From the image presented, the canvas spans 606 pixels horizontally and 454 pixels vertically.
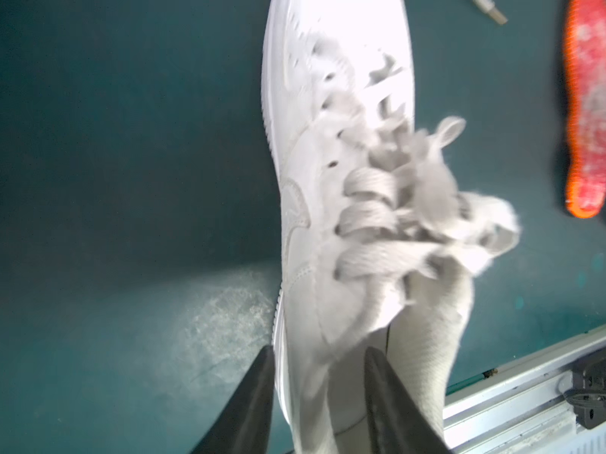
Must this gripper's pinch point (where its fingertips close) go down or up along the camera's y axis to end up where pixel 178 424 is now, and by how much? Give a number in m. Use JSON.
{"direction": "down", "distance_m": 0.072}

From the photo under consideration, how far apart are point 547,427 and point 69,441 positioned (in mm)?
398

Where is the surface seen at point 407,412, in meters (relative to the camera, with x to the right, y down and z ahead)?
(0.029, 0.048, 0.069)

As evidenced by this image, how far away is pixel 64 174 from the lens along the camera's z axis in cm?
15.2

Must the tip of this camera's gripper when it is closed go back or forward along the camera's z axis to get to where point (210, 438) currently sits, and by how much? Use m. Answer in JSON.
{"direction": "back", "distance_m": 0.035}

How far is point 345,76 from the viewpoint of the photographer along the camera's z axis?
0.445ft

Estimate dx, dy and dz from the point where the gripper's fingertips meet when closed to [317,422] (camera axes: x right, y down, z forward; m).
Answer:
(-0.002, 0.013, -0.010)

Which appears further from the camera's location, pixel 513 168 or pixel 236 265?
pixel 513 168

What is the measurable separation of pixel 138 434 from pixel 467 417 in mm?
261

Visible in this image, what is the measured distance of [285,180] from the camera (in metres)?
0.115

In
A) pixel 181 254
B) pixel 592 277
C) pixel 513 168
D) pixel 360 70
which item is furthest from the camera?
pixel 592 277

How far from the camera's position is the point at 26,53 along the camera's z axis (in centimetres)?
14.3

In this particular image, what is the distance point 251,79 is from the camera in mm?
166

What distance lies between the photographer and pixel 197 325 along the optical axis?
0.172m

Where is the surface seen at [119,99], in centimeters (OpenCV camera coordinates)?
(-10.4, -6.9, 15.3)

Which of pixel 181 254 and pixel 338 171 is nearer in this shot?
pixel 338 171

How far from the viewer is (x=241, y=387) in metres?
0.075

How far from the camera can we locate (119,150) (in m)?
0.155

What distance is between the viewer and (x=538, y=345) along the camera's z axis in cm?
23.7

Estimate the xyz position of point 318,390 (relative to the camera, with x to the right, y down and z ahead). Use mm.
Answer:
(6, 51, 86)

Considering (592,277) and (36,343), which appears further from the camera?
(592,277)

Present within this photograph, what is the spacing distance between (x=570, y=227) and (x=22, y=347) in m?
0.436

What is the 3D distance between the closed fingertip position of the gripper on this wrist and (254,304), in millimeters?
92

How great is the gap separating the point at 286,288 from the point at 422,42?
0.671ft

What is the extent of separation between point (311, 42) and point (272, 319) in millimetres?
163

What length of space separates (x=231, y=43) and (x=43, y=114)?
109 mm

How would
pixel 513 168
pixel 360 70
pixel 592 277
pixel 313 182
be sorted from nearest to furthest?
pixel 313 182
pixel 360 70
pixel 513 168
pixel 592 277
